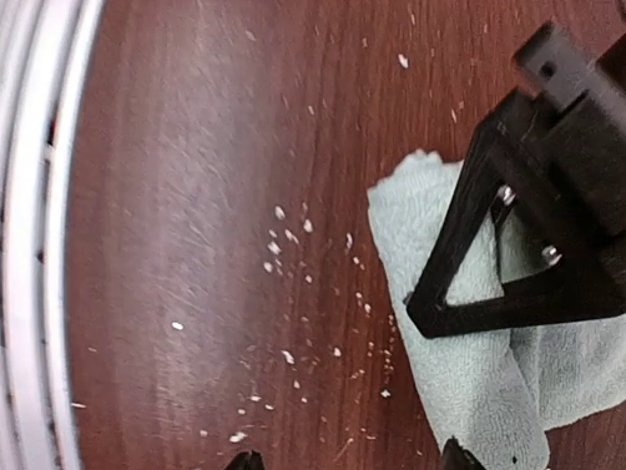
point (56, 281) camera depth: 18.3 cm
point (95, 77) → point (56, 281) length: 10.2 cm
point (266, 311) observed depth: 17.9 cm
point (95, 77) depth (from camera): 18.4 cm
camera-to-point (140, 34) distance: 18.4 cm
